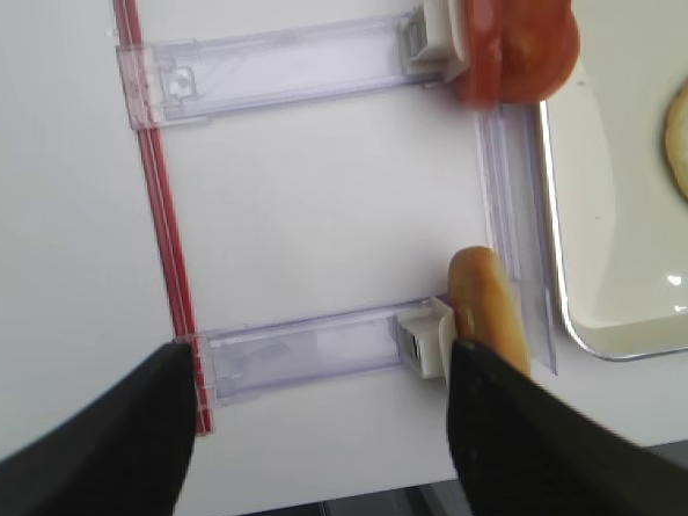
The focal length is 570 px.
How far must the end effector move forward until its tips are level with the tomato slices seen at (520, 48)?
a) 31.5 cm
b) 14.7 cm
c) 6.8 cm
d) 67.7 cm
b
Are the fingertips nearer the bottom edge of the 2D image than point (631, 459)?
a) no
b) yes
a
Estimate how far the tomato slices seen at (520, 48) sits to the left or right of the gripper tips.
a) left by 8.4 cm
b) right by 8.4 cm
b
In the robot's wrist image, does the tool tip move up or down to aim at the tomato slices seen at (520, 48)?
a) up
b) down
a
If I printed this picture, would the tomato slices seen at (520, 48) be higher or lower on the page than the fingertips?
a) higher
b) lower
a
